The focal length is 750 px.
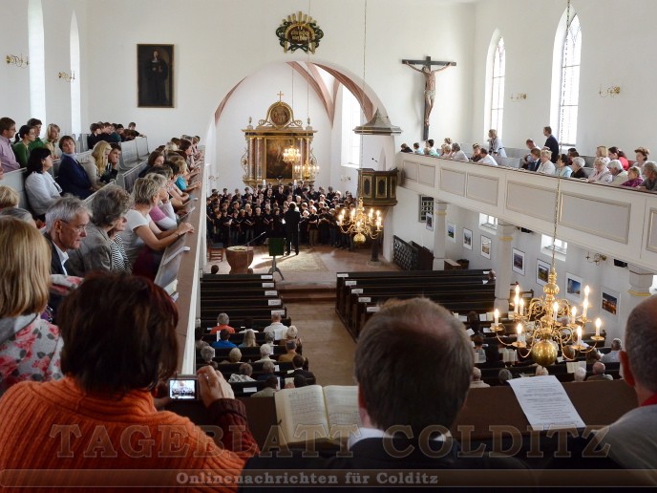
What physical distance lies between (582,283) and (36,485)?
15.2 meters

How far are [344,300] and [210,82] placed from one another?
8.14 m

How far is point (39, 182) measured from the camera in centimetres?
731

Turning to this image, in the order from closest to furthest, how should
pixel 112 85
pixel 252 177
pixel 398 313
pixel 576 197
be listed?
pixel 398 313
pixel 576 197
pixel 112 85
pixel 252 177

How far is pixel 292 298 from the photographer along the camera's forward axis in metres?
20.3

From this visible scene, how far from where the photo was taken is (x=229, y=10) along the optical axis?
71.5ft

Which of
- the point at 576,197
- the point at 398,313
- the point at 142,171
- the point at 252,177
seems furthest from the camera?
the point at 252,177

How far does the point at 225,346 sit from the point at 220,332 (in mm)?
313

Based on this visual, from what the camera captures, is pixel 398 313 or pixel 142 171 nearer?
pixel 398 313

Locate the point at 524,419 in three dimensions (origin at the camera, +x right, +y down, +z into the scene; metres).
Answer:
(0.81, 0.72, 3.10)

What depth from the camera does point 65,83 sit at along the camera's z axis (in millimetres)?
17461

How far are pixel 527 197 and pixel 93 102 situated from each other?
42.2 ft

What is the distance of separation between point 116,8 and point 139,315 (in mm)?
21361

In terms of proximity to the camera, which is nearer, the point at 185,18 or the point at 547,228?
the point at 547,228

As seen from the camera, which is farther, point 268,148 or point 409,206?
point 268,148

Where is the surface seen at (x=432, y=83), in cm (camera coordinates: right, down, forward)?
(318, -500, 2302)

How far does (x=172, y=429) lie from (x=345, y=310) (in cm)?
1628

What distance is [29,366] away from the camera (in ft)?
7.60

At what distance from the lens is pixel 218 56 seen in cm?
2190

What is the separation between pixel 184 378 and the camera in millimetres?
2267

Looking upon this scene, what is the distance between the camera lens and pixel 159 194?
5857mm

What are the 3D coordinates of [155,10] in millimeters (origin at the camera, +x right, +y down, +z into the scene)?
(-4944, -6715, 21410)

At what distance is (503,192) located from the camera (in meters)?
16.1
